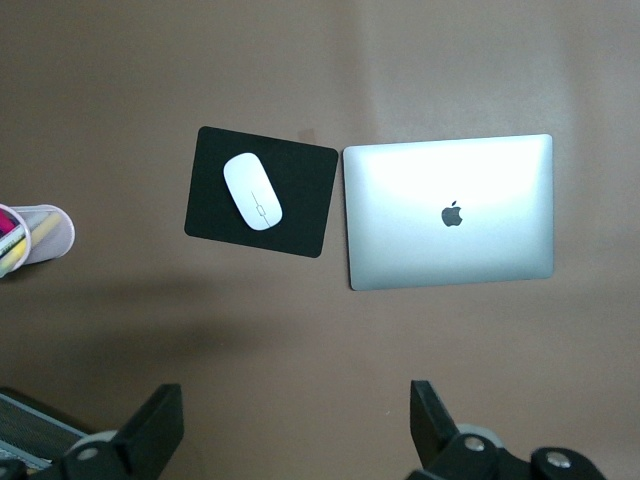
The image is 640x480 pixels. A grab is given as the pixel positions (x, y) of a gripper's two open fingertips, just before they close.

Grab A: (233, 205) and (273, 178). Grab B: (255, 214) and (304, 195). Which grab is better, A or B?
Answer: A

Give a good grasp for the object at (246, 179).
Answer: [[230, 203], [278, 181]]

